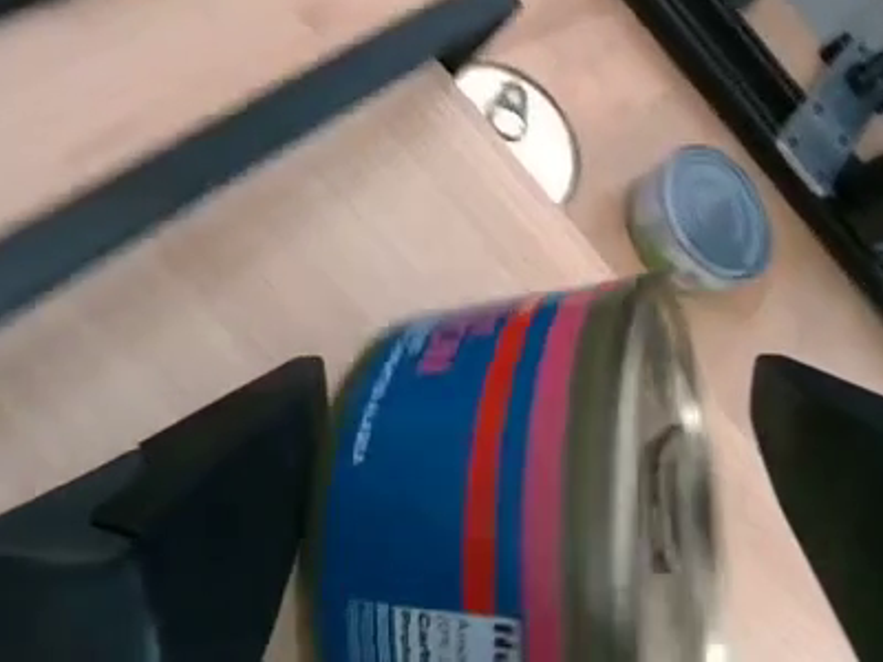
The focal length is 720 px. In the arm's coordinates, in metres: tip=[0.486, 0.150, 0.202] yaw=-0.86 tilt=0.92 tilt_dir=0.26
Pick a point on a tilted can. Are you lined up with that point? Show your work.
Tilted can: pixel (513, 475)
Where the gripper would land, going straight down: (530, 396)
Error right in the picture ≈ -0.014 m
Error up in the picture ≈ -0.016 m
Picture right, in the arm's axes = (cos(yaw), sin(yaw)) = (cos(-0.86), sin(-0.86)) = (0.652, -0.758)
Picture up, in the arm's axes = (-sin(yaw), cos(yaw)) = (0.758, 0.652)
Move = error right * picture right + error up * picture up = -0.014 * (0.652, -0.758) + (-0.016) * (0.758, 0.652) = (-0.021, 0.000) m
Goal = tip + move = (0.486, 0.150) + (-0.021, 0.000) = (0.465, 0.150) m
Distance to move = sqrt((-0.021)^2 + 0.000^2) = 0.021 m
Lined up (within 0.02 m)? 0.021 >= 0.02, so no
